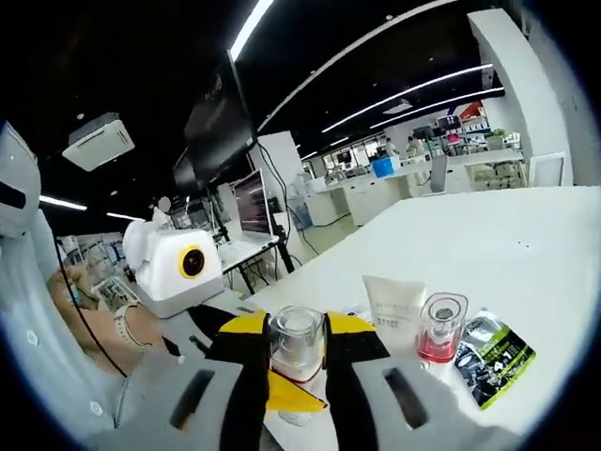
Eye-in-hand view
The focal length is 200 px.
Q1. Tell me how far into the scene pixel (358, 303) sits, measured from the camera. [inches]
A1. 15.7

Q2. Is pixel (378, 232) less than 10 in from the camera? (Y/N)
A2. N

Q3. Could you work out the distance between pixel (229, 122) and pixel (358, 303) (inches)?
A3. 23.5

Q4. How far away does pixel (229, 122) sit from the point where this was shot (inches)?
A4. 20.2

